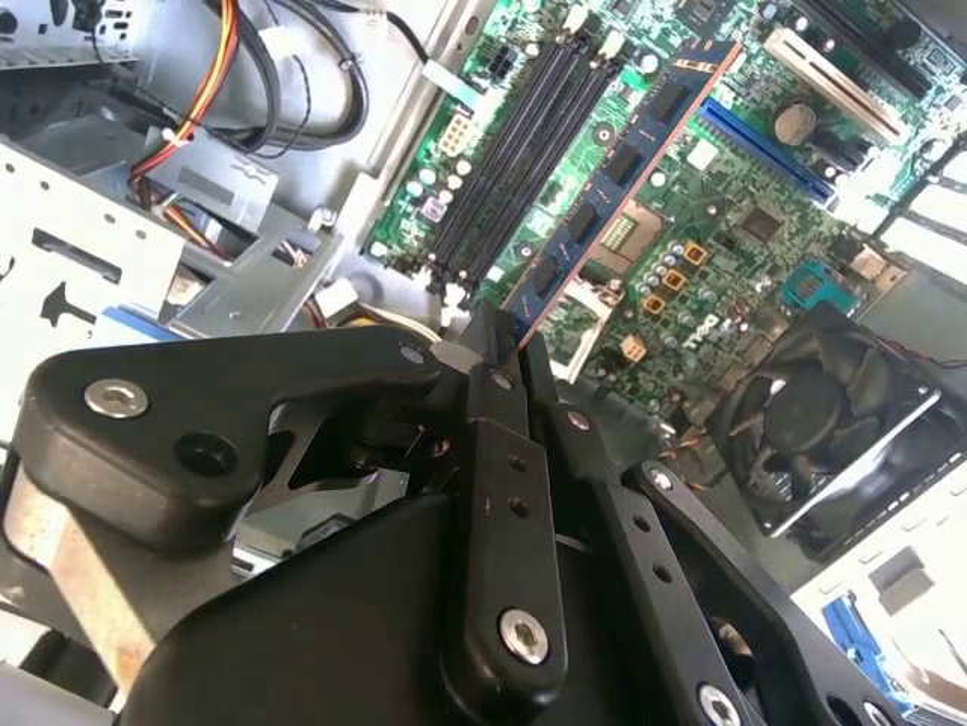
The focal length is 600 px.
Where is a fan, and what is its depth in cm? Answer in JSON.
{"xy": [834, 422], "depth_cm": 26.5}
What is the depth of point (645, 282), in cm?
35.0
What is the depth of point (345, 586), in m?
0.07
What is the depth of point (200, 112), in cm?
26.4
